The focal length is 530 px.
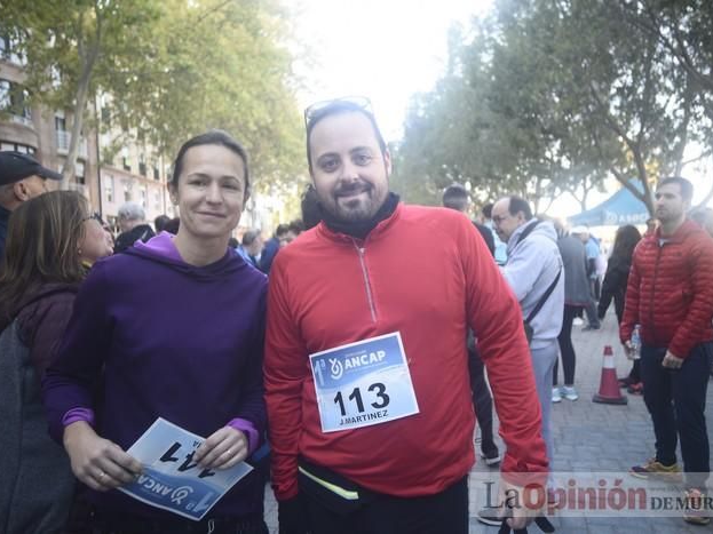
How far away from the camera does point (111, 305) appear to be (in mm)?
1808

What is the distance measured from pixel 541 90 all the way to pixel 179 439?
14332mm

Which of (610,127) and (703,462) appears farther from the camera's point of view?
(610,127)

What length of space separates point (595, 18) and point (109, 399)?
11.5m

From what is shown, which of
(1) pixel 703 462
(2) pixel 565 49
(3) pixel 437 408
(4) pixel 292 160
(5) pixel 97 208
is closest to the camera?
(3) pixel 437 408

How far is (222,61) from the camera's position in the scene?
17.0 m

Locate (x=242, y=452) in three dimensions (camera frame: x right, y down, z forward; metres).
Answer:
(-0.38, 0.62, 1.79)

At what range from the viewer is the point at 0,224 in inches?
107

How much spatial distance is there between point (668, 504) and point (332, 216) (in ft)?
11.7

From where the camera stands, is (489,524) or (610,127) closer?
(489,524)

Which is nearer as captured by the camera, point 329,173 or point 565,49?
point 329,173

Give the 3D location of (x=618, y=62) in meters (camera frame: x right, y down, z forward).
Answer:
(5.87, -4.58, 11.78)

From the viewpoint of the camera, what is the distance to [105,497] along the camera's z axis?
182 cm

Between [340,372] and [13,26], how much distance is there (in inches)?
539

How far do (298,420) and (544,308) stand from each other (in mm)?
2589

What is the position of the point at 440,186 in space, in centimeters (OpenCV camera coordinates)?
(556, -532, 3523)

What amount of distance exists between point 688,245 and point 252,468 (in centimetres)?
329

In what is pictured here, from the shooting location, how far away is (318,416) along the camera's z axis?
1.94 m

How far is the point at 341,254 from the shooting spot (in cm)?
197

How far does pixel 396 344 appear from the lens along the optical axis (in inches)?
72.4

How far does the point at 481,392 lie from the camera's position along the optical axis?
15.6 feet

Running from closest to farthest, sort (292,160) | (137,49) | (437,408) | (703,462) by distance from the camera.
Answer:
(437,408)
(703,462)
(137,49)
(292,160)

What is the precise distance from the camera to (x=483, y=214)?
7597 millimetres
